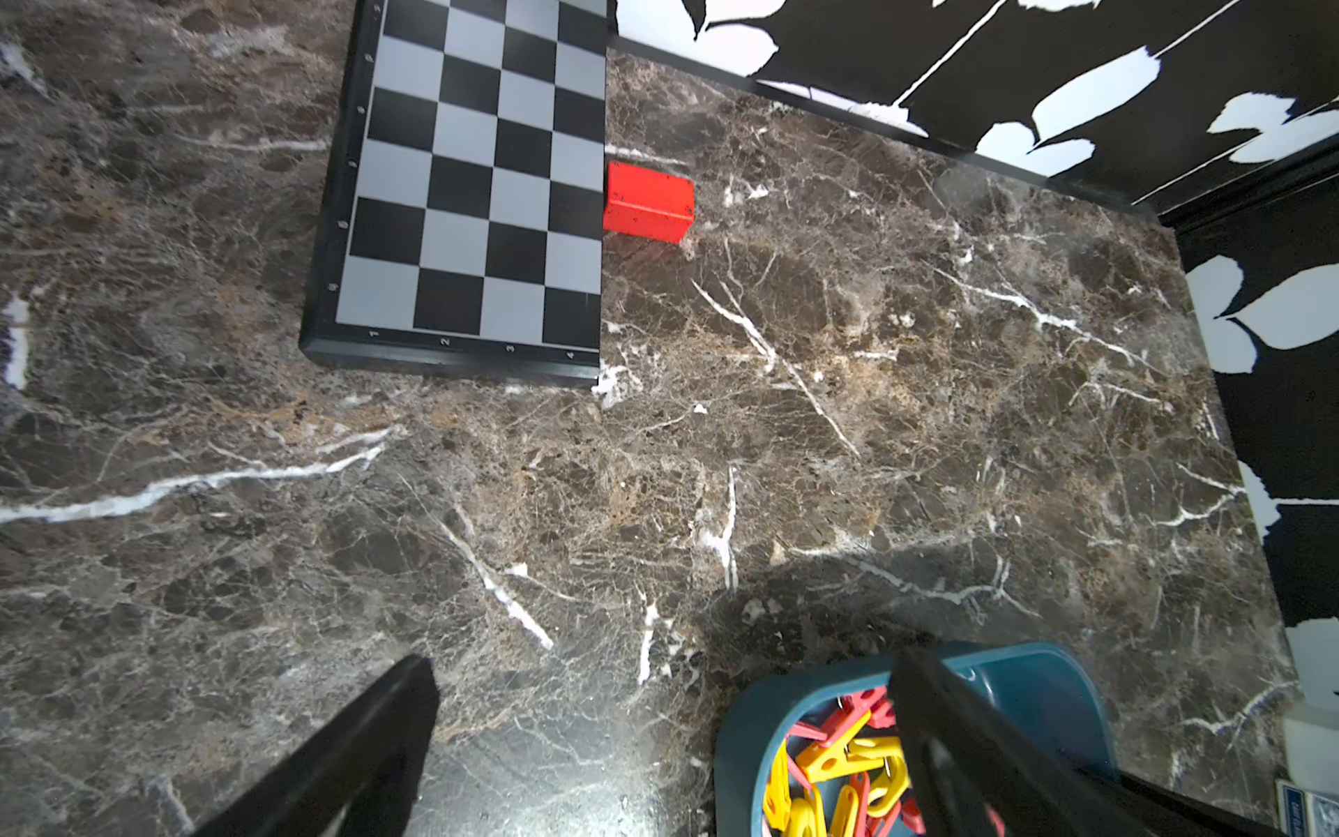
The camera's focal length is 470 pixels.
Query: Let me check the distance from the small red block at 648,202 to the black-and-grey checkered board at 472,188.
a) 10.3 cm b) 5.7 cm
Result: a
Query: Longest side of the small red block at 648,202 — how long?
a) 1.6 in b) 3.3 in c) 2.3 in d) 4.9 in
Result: c
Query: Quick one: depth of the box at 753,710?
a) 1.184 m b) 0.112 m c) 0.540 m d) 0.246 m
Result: d
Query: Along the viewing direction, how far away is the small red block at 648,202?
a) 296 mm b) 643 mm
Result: a
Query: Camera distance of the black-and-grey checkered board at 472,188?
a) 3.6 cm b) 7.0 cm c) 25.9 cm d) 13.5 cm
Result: c
